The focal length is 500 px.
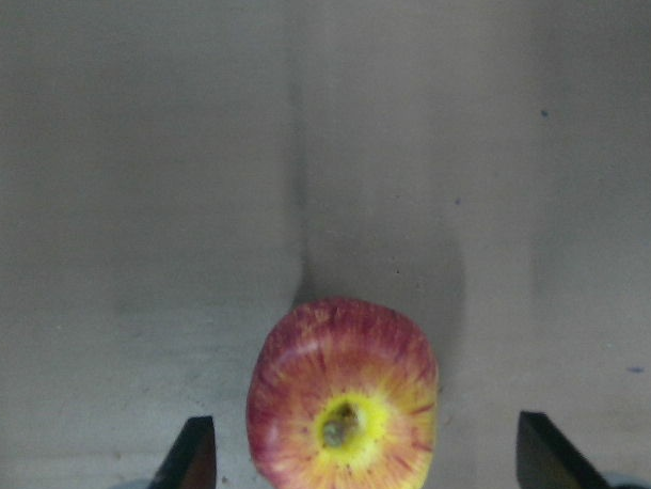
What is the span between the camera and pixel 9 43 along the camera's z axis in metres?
0.197

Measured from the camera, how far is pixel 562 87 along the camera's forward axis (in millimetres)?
194

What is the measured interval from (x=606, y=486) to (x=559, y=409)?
10.7 cm

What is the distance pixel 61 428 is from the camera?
21.2cm

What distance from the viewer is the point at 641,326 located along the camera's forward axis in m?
0.203

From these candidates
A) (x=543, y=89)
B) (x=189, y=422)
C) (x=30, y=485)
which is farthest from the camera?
(x=30, y=485)

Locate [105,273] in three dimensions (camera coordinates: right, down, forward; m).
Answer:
(-0.091, 0.012, 0.205)

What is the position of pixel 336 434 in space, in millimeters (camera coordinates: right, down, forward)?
(3, 56, 146)

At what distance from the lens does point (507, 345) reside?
0.673 feet

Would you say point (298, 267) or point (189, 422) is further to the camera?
point (298, 267)

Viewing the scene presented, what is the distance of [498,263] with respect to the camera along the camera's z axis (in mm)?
202

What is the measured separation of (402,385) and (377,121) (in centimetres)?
10.5

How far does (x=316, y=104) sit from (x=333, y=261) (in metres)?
0.063

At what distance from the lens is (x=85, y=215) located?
0.203 m

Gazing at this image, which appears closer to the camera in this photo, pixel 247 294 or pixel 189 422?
pixel 189 422

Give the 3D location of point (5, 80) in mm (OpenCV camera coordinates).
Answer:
(-128, -66, 199)

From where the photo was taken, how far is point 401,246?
202mm

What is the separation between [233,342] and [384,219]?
8.1cm

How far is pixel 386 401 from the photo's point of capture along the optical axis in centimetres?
14.4

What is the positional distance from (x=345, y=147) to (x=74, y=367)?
14.7 cm

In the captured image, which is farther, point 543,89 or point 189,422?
point 543,89

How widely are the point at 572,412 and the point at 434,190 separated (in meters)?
0.111

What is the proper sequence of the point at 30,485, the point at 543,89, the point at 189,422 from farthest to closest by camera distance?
1. the point at 30,485
2. the point at 543,89
3. the point at 189,422
